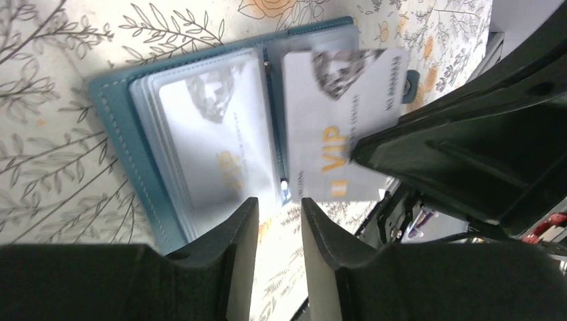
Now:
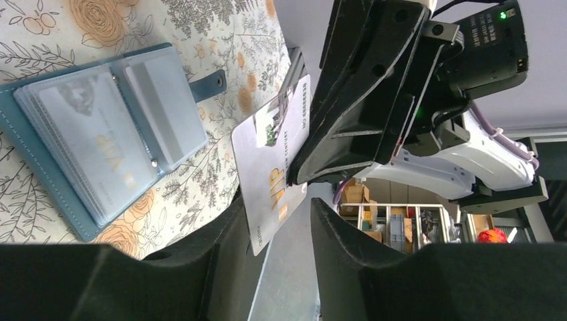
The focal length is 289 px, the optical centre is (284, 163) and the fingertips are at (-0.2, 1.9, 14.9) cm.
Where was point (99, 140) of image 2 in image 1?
[223, 158]
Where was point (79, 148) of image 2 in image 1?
[194, 168]
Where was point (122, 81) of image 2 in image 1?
[275, 71]
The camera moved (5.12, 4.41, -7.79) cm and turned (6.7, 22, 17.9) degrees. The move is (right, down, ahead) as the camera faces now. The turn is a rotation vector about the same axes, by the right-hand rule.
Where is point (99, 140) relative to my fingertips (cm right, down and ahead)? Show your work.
In image 1: (223, 158)
Lens distortion: small
With the camera's turn undone = (223, 158) rotated by (-6.7, -22, -17.9) degrees = (98, 236)
Shift in y = 236 - 140 = 96 px
Pixels from centre = 236 - 163 = 73 px
Depth = (focal length · move down - pixels from centre · move ahead) / shift = (289 · 4.41 - 73 · (-7.79)) / 96 = (1274.49 - (-568.67)) / 96 = 1843.16 / 96 = 19.2 cm
Right of the camera ≈ -12.5 cm
Down from the camera ≈ -1.5 cm
From the fingertips = (right, down, depth) - fingertips = (-12.5, -1.5, 19.2) - (-0.2, 1.9, 14.9) = (-12.3, -3.4, 4.3) cm
Would closing now pinch that exact spot? no
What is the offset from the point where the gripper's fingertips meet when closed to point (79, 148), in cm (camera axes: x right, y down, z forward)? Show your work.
In image 1: (194, 168)
Lens distortion: small
With the camera's turn undone = (194, 168) rotated by (-6.7, -22, -17.9) degrees = (61, 262)
Shift in y = 262 - 148 = 114 px
Pixels from centre = 262 - 163 = 99 px
Depth = (focal length · move down - pixels from centre · move ahead) / shift = (289 · 4.41 - 99 · (-7.79)) / 114 = (1274.49 - (-771.21)) / 114 = 2045.7 / 114 = 17.9 cm
Right of the camera ≈ -12.9 cm
Down from the camera ≈ -1.0 cm
From the fingertips = (right, down, depth) - fingertips = (-12.9, -1.0, 17.9) - (-0.2, 1.9, 14.9) = (-12.7, -2.9, 3.0) cm
Would closing now pinch that exact spot? no
